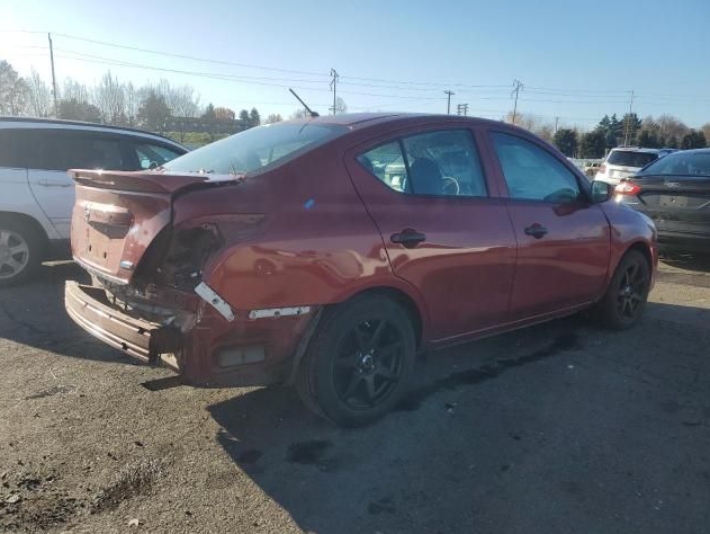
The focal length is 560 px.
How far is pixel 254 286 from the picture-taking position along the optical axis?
272cm

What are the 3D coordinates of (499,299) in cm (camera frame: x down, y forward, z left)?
(22, 390, -100)

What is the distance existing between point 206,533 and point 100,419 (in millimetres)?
1306

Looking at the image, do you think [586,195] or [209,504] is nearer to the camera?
[209,504]

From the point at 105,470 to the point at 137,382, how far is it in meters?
1.08

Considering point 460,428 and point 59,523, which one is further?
point 460,428

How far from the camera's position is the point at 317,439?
3193 mm

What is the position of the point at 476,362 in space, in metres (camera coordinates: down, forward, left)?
(0.74, 4.39, -0.95)

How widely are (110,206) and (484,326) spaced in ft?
8.23

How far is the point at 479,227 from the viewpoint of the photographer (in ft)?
12.1

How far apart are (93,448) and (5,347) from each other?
6.37 ft

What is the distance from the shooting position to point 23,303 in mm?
5478

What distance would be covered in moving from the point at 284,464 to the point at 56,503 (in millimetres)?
1060

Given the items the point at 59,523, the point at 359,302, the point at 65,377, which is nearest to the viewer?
the point at 59,523

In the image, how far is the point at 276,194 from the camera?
9.44ft

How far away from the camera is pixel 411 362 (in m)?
3.47

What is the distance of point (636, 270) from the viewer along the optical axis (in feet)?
17.3

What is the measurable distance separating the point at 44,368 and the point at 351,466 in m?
2.47

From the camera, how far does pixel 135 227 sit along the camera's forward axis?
2862 mm

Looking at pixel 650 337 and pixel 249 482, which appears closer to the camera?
pixel 249 482

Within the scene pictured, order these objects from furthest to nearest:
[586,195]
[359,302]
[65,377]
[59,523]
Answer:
[586,195]
[65,377]
[359,302]
[59,523]

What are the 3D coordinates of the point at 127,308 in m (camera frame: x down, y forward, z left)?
(0.22, 3.04, 1.23)

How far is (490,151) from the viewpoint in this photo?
3.95 m
